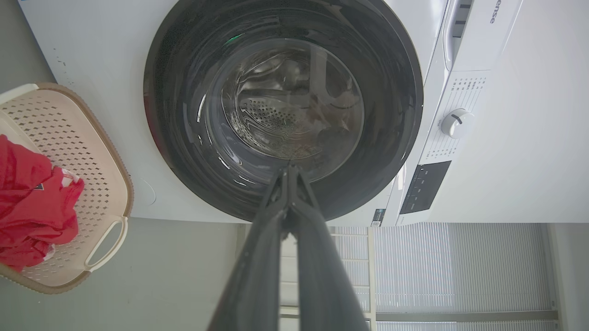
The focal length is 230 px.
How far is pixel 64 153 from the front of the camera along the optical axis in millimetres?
430

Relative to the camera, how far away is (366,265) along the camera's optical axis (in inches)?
68.87

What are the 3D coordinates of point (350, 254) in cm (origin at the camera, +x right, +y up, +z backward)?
(46.5, -77.1, -179.8)

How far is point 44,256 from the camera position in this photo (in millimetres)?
365

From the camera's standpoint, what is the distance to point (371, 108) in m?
0.41

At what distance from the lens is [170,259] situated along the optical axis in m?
0.89

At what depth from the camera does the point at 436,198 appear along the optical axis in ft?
1.88

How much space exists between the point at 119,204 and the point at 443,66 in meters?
0.70

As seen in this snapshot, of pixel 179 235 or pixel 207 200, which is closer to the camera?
pixel 207 200

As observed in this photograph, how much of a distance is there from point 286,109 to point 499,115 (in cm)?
44.7

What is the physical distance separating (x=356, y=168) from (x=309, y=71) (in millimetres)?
217

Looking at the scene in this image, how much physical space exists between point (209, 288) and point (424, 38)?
1.46 metres

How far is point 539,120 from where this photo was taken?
46.1 centimetres

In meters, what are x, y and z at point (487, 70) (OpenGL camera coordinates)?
(0.356, 0.161, -0.398)

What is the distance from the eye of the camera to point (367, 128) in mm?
436

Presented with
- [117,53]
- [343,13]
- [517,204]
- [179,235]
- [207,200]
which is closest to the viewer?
[343,13]

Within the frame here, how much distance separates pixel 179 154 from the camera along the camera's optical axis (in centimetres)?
45.8

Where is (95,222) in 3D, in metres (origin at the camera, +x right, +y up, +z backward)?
(-0.406, -0.131, -0.453)

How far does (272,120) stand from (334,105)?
0.14 metres

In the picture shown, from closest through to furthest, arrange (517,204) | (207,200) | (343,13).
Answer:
(343,13)
(207,200)
(517,204)

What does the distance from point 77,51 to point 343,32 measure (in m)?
0.47

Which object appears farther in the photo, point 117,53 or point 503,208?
point 503,208

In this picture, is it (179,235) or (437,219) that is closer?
(437,219)
